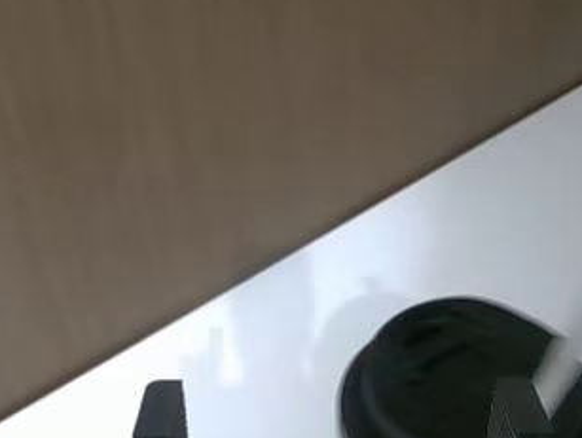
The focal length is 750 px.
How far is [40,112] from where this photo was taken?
0.344 metres

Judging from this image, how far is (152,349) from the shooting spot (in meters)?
0.444

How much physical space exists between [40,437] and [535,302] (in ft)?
0.942

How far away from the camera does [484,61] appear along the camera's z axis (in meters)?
0.545

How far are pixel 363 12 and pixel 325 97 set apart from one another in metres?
0.054

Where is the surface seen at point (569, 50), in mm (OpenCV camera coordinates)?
(230, -139, 616)

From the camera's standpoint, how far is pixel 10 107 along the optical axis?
1.096ft

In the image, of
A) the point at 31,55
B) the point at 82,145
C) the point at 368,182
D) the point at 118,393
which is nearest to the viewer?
the point at 31,55

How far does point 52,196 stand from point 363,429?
213 mm

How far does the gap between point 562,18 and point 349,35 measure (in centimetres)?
23.1

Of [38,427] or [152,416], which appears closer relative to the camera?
[152,416]

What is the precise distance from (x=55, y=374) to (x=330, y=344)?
15.5 cm

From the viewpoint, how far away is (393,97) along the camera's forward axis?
0.499 metres

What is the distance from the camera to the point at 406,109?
513 mm

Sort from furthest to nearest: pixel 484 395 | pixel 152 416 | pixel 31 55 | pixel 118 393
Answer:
1. pixel 118 393
2. pixel 31 55
3. pixel 484 395
4. pixel 152 416

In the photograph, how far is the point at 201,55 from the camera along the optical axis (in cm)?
38.7

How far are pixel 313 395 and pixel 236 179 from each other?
0.132 metres

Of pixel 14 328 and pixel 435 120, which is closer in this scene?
pixel 14 328

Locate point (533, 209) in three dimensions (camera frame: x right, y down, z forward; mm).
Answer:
(168, -6, 513)

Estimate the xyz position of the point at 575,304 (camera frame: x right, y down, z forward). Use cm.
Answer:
(16.5, 5.0, 42.6)

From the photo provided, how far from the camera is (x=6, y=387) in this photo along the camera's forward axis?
0.400 metres

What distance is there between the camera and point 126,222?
403 millimetres

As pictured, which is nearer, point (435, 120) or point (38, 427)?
point (38, 427)
